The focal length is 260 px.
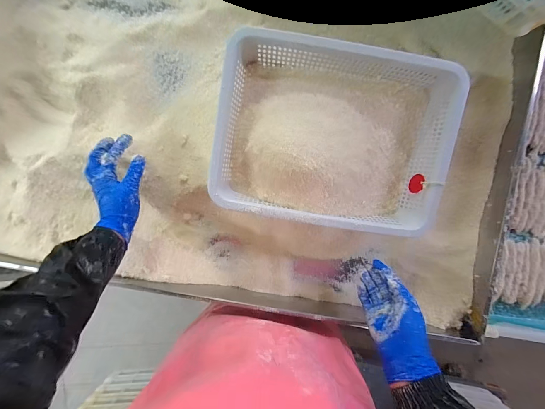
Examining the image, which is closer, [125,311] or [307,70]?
[307,70]

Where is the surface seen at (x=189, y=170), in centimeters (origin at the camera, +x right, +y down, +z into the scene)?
(-16.2, -6.7, 50.6)

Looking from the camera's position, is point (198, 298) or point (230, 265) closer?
point (198, 298)

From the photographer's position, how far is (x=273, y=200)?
0.438m

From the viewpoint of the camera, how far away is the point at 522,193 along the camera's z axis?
493 millimetres

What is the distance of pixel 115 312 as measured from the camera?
4.251ft

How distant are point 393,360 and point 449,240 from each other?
0.885 feet

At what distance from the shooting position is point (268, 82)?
43.7cm

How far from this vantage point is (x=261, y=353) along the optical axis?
288mm

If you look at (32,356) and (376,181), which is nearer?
(32,356)

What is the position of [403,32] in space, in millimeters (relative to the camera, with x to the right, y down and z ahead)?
(246, -323, 486)

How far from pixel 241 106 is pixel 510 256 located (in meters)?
0.579

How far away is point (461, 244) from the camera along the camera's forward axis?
1.606 feet

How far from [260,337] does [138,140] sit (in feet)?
1.370

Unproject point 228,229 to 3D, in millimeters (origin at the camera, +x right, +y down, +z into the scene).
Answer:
(-91, 52, 533)

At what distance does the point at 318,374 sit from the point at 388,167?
1.128 feet

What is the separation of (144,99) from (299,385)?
0.542 meters

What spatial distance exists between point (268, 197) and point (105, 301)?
50.09 inches

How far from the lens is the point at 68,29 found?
500mm

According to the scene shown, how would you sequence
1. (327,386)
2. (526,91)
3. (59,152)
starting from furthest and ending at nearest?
(59,152), (526,91), (327,386)

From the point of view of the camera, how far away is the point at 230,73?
39.4 centimetres

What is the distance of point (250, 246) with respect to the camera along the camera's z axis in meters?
0.529

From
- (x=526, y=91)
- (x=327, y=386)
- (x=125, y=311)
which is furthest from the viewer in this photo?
(x=125, y=311)
